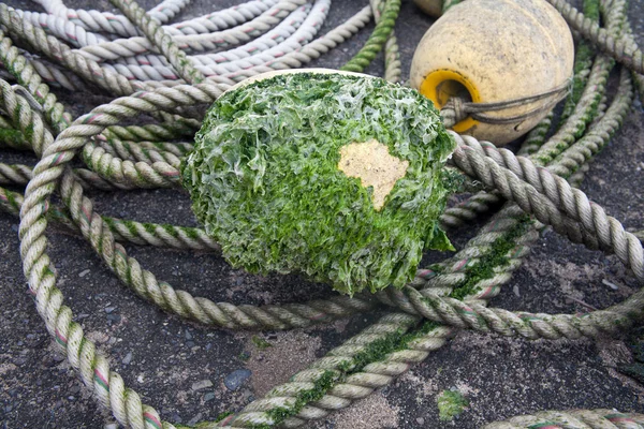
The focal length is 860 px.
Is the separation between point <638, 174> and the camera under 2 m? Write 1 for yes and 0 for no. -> 1
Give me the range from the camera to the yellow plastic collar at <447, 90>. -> 1.091 m or so.
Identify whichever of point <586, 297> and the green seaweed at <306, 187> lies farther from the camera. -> Point <586, 297> lies farther out.
